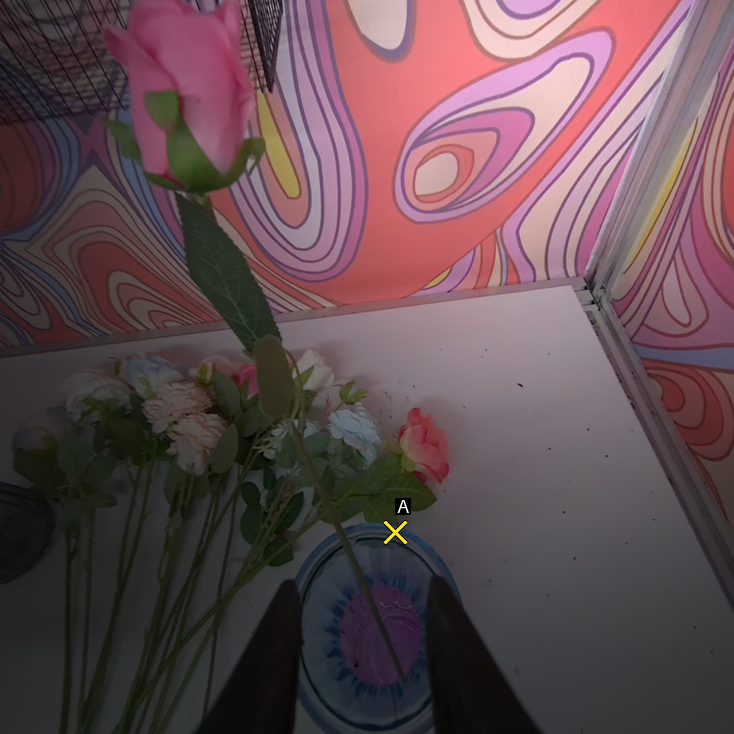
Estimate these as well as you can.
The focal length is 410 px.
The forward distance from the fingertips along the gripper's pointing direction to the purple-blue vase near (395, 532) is 4.7 inches.
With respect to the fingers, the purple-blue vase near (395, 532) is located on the right.
